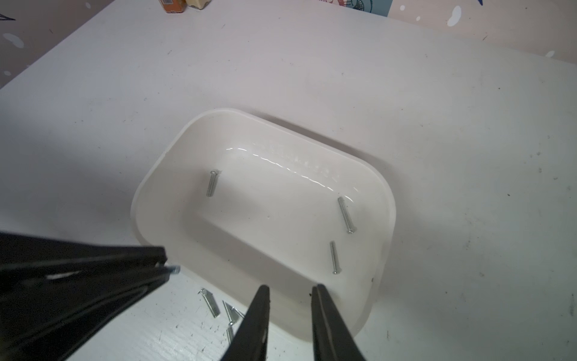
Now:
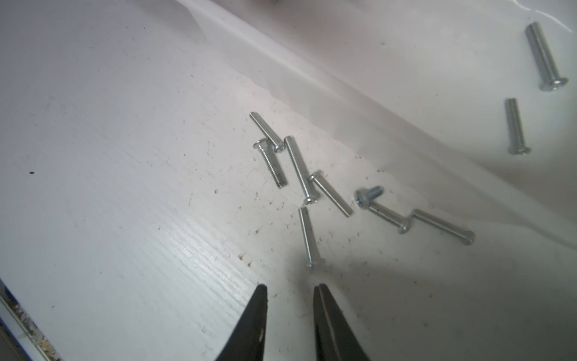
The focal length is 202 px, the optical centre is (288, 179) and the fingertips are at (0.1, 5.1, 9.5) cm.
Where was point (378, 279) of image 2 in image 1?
out of view
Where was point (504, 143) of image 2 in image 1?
[330, 268]
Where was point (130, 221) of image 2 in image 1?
[119, 360]
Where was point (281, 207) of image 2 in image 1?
[217, 330]
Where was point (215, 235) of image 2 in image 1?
[176, 358]
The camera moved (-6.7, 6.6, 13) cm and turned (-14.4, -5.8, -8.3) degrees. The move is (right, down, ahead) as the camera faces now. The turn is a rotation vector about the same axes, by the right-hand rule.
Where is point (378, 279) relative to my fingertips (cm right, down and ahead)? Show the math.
In image 1: out of view, so can't triangulate
Depth: about 11.9 cm
Right of the camera: about 5.3 cm
Down from the camera: about 5.5 cm
From the fingertips = (right, down, depth) - fingertips = (5.3, 5.5, 11.9) - (0.1, 5.1, 9.5) = (5.2, 0.4, 2.4) cm
Would the fingertips close on that exact spot? no
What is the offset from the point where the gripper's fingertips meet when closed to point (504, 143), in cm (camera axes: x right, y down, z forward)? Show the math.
In image 1: (330, 268)
Lens distortion: small
Without the rotation = (330, 268) rotated by (14.4, 5.8, 8.3) degrees = (339, 220)
Disparity in x = 339 - 504 = -165 px
Pixels from centre = 339 - 288 = 51 px
Depth = (focal length * move right - pixels from centre * move ahead) / disparity = (202 * (-6.7) - 51 * 13) / (-165) = (-1353.4 - 663) / (-165) = -2016.4 / (-165) = 12.2 cm
Right of the camera: about 13.1 cm
Down from the camera: about -2.0 cm
From the fingertips = (right, down, depth) - fingertips = (13.1, -2.0, 12.2) - (0.1, 5.1, 9.5) = (13.0, -7.1, 2.7) cm
Would the fingertips close on that exact spot? no
